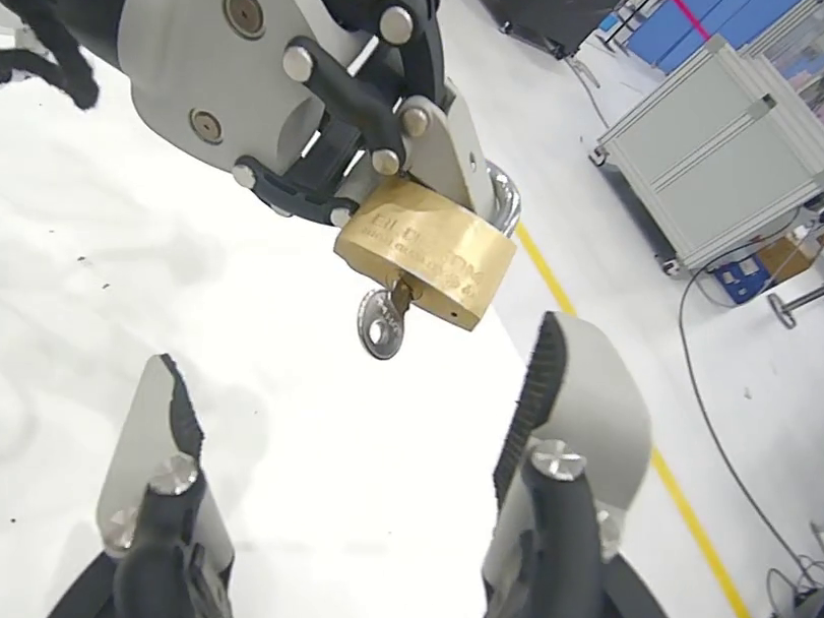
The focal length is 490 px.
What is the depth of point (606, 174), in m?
3.225
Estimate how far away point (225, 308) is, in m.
0.338
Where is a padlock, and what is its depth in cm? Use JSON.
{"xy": [407, 233], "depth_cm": 14.5}
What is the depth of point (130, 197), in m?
0.342
